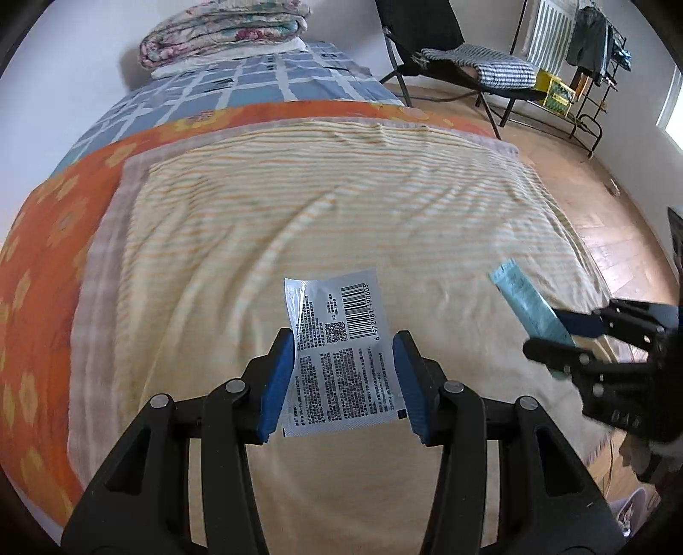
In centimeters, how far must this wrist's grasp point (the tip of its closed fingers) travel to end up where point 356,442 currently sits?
7.3

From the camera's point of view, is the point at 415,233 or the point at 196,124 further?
the point at 196,124

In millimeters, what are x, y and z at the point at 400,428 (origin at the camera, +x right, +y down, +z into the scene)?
(37, 102, 143)

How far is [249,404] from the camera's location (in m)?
0.068

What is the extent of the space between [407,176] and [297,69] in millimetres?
649

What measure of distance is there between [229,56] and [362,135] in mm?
976

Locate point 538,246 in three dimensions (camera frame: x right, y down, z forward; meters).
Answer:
(0.237, -0.027, 0.253)

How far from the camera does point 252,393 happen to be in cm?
7.2

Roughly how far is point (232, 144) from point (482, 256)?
1.011 feet

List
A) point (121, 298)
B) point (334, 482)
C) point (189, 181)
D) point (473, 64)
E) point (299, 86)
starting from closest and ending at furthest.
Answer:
point (334, 482) < point (121, 298) < point (189, 181) < point (299, 86) < point (473, 64)

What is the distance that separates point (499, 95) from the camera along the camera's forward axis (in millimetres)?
760

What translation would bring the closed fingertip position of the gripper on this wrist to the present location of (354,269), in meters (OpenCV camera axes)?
(0.010, -0.034, 0.073)

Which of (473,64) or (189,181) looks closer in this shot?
(189,181)

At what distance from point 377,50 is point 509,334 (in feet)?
5.707

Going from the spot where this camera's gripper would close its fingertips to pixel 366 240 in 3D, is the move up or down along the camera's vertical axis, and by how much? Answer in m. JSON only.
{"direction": "up", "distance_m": 0.059}

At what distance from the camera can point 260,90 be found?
1.652ft

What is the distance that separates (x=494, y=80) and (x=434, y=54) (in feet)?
1.212

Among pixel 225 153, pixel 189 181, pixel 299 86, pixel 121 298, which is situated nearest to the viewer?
pixel 121 298

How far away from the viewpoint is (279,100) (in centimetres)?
46.3

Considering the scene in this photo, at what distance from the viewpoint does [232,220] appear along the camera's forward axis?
8.54 inches

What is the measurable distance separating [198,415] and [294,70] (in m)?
0.855

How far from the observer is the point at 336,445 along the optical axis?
5.29 inches

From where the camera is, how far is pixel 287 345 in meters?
0.100

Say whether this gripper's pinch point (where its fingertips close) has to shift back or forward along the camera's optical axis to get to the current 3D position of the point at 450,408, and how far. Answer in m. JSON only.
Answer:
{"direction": "back", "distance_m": 0.062}

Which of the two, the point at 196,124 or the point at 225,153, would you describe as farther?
the point at 196,124

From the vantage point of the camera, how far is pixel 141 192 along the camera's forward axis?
22.5 cm

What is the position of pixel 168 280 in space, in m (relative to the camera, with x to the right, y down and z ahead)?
(-0.140, 0.009, 0.179)
